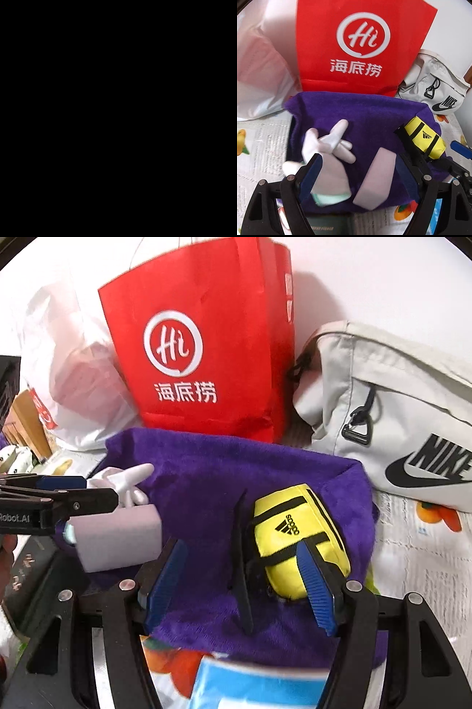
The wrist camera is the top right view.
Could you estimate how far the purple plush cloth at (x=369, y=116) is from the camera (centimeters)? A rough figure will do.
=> 24
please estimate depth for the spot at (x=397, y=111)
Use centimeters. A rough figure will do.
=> 26
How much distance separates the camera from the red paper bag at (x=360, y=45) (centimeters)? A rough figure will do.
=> 15
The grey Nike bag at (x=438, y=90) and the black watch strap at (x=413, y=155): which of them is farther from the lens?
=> grey Nike bag
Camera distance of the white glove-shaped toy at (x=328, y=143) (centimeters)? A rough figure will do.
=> 15
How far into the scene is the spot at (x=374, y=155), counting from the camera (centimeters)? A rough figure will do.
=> 19
